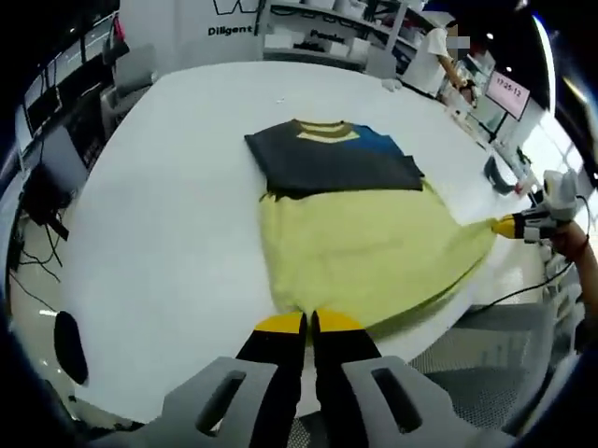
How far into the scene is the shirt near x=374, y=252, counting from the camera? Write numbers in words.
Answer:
twenty-four centimetres
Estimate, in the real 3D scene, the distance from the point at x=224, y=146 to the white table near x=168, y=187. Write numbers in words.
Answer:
twelve centimetres
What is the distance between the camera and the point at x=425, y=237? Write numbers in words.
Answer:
twenty-seven centimetres
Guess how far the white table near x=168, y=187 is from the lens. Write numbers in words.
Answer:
twenty-four centimetres
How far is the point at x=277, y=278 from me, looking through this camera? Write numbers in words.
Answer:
twenty centimetres
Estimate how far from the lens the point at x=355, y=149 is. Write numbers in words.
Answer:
thirty-five centimetres
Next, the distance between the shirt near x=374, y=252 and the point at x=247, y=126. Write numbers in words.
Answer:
thirty-two centimetres
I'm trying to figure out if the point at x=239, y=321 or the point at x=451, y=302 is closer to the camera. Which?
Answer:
the point at x=239, y=321
